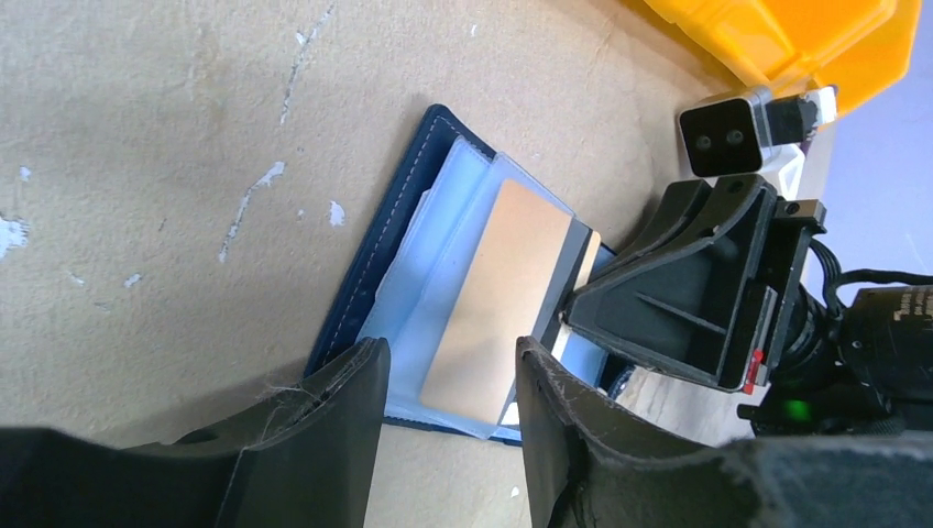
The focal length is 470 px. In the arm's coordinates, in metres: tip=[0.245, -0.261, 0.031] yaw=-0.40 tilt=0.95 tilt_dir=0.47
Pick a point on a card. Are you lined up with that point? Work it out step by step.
Card: pixel (490, 303)
Where the gripper would land, going straight down: (414, 335)
Offset right in the picture ≈ 0.030 m
Offset up in the picture ≈ 0.007 m
Picture right, in the arm's axes = (cos(yaw), sin(yaw)) = (cos(-0.40), sin(-0.40)) = (0.921, -0.389)
Picture up, in the arm's axes = (-sin(yaw), cos(yaw)) = (0.389, 0.921)
Move = offset right × picture right + offset up × picture up = 0.030 × (0.921, -0.389) + 0.007 × (0.389, 0.921) = (0.030, -0.005) m
Goal = tip + move = (0.245, -0.261) + (0.030, -0.005) = (0.275, -0.266) m
Length of the move = √(0.030² + (-0.005)²) = 0.030 m
Lined up (within 0.02 m)? 0.030 ≥ 0.02, so no
